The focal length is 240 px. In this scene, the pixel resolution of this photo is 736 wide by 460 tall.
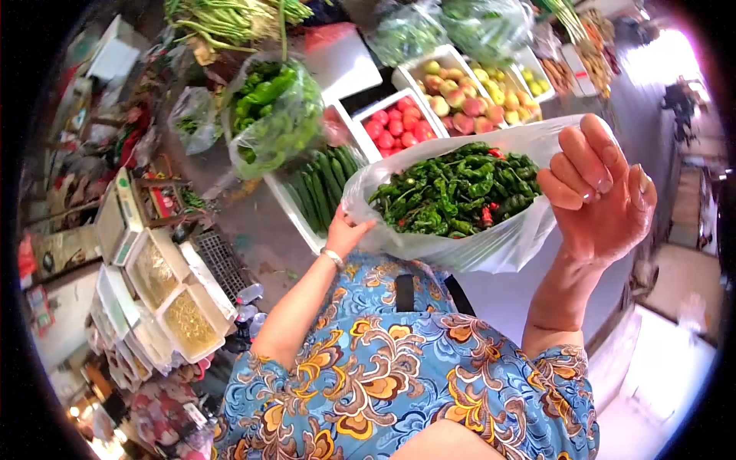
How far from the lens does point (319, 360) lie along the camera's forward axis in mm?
202

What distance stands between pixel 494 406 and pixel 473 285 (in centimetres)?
113.4

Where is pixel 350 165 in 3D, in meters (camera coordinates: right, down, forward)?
(-0.102, -0.249, 0.868)

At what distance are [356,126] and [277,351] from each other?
0.793 metres

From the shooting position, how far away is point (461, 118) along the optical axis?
0.836 meters

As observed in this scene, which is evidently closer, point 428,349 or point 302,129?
point 428,349

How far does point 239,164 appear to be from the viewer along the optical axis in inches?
25.69

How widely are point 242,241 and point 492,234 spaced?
1.338 m

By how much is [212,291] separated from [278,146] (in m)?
0.678

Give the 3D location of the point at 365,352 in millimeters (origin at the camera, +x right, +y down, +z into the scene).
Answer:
(-11, 117, 206)

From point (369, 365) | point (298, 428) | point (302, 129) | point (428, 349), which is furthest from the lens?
point (302, 129)

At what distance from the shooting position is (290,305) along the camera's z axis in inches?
14.41

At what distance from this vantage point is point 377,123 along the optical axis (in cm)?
86.0

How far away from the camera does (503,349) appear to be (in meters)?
0.207

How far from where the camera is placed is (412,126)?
0.880 metres

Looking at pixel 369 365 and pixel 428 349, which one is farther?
pixel 428 349

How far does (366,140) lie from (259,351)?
2.568 ft

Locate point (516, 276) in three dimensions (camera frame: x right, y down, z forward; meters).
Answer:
(0.801, 0.267, 1.167)

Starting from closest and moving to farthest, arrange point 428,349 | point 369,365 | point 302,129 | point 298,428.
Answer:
1. point 298,428
2. point 369,365
3. point 428,349
4. point 302,129

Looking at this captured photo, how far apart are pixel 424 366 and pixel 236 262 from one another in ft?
4.354

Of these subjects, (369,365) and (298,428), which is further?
(369,365)

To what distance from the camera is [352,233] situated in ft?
1.481

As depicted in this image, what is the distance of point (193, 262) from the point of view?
0.816m
